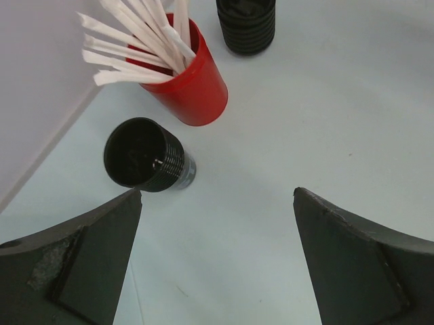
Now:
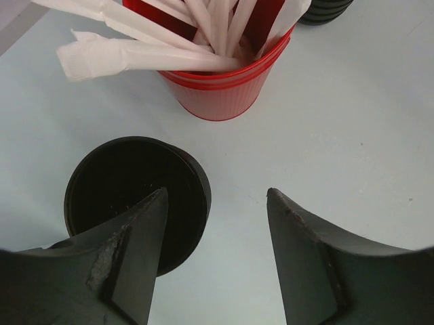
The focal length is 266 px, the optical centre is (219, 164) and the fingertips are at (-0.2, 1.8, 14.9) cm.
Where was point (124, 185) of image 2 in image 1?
[141, 161]
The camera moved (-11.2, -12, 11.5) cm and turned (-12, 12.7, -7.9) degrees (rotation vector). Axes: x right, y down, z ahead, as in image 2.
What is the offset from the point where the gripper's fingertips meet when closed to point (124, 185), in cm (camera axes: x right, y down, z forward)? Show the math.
Same point in image 1: (141, 161)
Lens distortion: small
With the camera's turn undone = (141, 161) rotated by (12, -12.7, 7.9) degrees = (73, 84)
Shift in y = 84 − 185 = -101 px
Pixels from centre = 84 − 164 = -80 px
Depth = (focal length × move down − pixels from centre × move ahead) ÷ shift = (266 × (-12) − (-80) × 11.5) ÷ (-101) = (-3192 − (-920)) ÷ (-101) = -2272 ÷ (-101) = 22.5 cm
Right of the camera = (x − centre x) × depth ÷ focal length = (124 − 219) × 22.5 ÷ 266 = -8.0 cm
Down from the camera = (y − centre y) × depth ÷ focal length = (185 − 164) × 22.5 ÷ 266 = 1.8 cm
Offset = (right, down, depth) − fingertips = (-8.0, 1.8, 22.5) − (-0.2, 1.8, 14.9) = (-7.8, 0.0, 7.6) cm
Between the fingers? no
